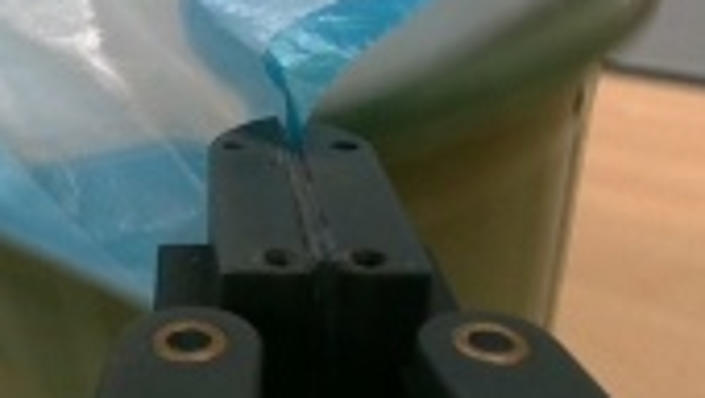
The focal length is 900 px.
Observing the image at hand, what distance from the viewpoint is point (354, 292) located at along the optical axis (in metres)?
0.079

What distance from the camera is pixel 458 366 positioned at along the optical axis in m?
0.071

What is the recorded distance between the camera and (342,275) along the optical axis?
0.079 metres

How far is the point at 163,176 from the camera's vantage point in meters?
0.133

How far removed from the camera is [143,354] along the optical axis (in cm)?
6.8

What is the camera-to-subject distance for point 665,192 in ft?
1.623

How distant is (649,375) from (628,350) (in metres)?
0.015

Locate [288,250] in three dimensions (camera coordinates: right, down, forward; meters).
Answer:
(-0.006, 0.005, 0.083)

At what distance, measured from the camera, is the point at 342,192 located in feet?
0.312

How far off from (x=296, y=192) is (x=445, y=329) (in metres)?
0.027

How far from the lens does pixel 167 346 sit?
0.070 meters

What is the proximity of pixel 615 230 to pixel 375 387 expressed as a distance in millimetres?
404

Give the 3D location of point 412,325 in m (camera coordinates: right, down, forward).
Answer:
(0.005, 0.011, 0.081)

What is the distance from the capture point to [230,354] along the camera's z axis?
0.226 ft

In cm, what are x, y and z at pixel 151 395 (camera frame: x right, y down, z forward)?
(-1.4, 1.4, 6.3)
